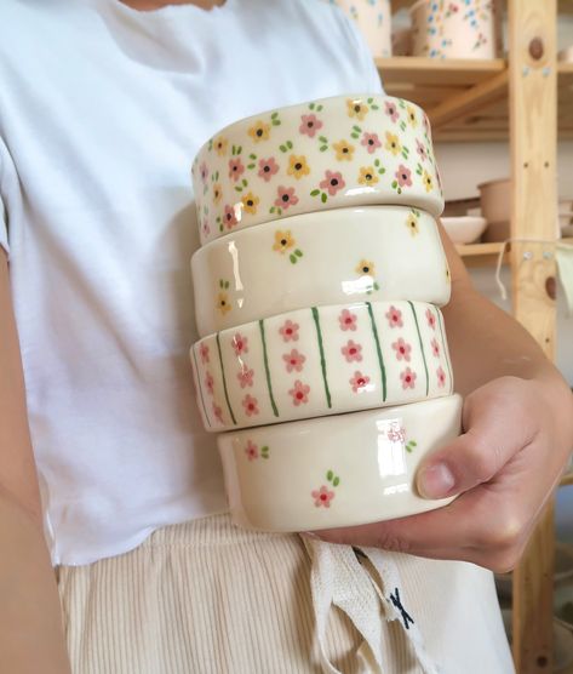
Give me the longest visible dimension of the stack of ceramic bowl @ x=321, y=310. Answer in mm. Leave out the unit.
220
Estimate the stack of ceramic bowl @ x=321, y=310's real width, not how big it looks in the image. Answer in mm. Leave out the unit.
129
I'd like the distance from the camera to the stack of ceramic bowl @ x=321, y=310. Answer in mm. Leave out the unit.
495
